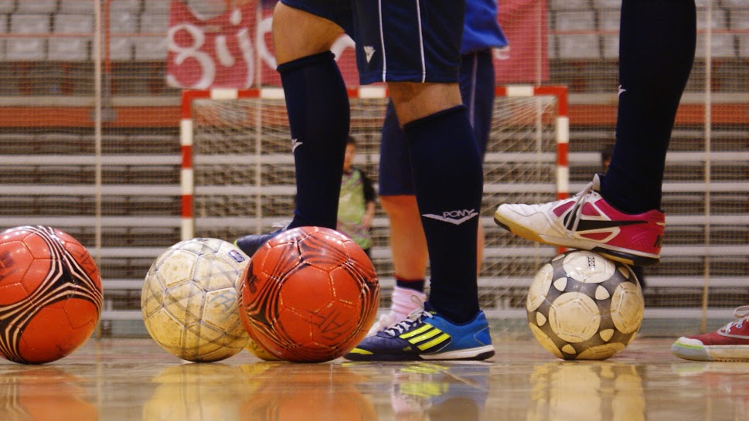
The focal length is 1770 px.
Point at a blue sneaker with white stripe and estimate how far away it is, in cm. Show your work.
Pixel: (427, 340)
Opposite edges: (346, 354), (490, 335)
Size in the image = sqrt((490 - 346)^2 + (354 - 335)^2) = 145 px
True size: about 22.0 cm
Depth = focal length * true size / size in the image = 1770 * 22.0 / 145 = 268.6 cm
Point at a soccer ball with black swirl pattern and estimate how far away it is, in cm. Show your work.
Pixel: (308, 294)
Opposite edges: (245, 327), (371, 262)
Size in the image = sqrt((371 - 245)^2 + (327 - 262)^2) = 142 px
True size: about 20.3 cm
Depth = focal length * true size / size in the image = 1770 * 20.3 / 142 = 253.0 cm
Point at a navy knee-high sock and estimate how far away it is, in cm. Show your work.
Pixel: (449, 205)
Opposite edges: (442, 111), (457, 321)
Size in the image = sqrt((457 - 442)^2 + (321 - 111)^2) = 211 px
True size: about 31.6 cm
Depth = focal length * true size / size in the image = 1770 * 31.6 / 211 = 265.1 cm
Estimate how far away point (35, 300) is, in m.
2.602
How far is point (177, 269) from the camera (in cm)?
271.9
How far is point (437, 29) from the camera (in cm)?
256.8
